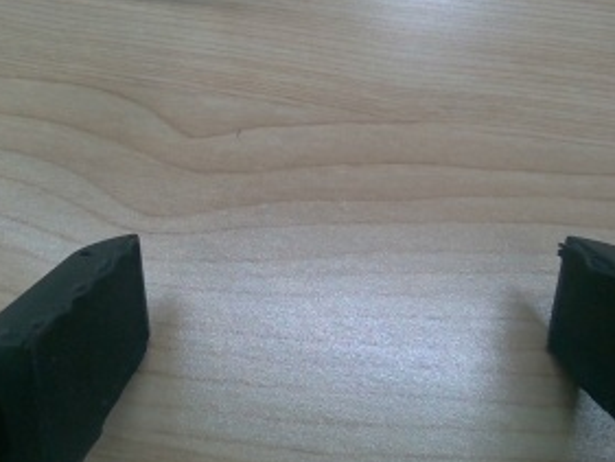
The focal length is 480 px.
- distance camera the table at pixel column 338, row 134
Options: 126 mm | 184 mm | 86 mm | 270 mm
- 126 mm
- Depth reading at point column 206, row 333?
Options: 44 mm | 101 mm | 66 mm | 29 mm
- 101 mm
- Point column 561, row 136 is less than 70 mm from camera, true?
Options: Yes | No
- No
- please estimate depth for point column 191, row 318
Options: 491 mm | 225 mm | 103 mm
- 103 mm
